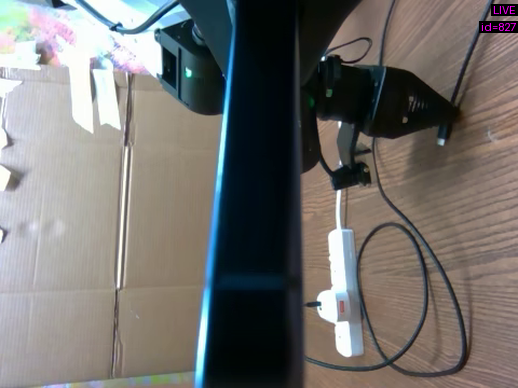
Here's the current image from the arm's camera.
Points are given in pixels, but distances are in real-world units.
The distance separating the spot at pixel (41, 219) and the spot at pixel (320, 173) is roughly 0.708 meters.
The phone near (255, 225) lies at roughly 0.045 meters from the camera.
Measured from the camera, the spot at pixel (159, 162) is 1.006 meters away.
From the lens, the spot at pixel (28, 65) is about 0.993 meters away.
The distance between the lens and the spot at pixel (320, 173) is 0.736 meters.
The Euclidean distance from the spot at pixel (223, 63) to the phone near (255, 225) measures 0.048 meters.
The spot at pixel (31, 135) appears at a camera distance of 0.954 meters.
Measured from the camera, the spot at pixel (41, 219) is 0.916 meters away.
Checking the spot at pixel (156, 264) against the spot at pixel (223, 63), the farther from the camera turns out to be the spot at pixel (156, 264).
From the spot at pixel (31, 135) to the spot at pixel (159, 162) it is 0.330 meters.
